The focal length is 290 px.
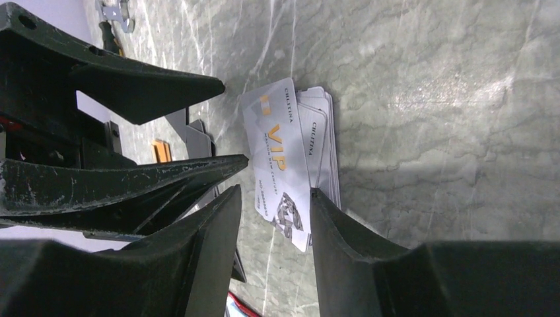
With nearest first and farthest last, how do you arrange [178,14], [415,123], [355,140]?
[415,123], [355,140], [178,14]

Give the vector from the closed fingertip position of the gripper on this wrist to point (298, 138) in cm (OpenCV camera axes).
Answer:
(1.3, -2.9, 0.6)

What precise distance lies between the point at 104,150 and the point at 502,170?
0.686 ft

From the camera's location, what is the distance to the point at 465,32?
0.090m

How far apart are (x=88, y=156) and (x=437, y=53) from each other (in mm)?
187

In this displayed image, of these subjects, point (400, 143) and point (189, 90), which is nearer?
point (400, 143)

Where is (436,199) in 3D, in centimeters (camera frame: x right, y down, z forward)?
(5.8, 1.6, 10.9)

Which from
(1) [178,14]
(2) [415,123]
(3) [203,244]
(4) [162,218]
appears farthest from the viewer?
(1) [178,14]

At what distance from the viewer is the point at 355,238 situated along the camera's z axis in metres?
0.081

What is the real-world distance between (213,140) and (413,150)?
0.604 ft

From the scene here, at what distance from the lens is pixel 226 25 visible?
7.82 inches

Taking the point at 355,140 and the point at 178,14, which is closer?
the point at 355,140

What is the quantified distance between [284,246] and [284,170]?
0.205 feet

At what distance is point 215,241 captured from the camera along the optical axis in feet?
0.307

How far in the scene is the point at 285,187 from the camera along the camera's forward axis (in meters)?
0.173

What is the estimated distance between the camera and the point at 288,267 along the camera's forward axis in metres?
0.204

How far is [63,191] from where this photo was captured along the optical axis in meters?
0.122

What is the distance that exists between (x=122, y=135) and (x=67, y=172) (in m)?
0.571

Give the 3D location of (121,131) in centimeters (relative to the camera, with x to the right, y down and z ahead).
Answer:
(-36.5, -5.7, 63.4)

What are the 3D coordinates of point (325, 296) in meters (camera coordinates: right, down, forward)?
(0.012, 0.042, 0.086)

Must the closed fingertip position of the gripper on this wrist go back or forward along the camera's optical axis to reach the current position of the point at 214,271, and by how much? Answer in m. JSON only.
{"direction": "back", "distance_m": 0.056}

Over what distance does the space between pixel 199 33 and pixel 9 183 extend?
6.77 inches

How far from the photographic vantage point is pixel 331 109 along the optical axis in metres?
0.137

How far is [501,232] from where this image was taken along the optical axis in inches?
3.69

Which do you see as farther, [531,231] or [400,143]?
[400,143]

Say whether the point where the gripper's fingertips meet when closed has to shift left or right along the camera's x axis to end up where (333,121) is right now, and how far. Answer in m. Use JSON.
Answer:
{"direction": "right", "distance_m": 0.029}

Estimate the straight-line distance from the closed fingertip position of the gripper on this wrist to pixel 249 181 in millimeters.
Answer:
74
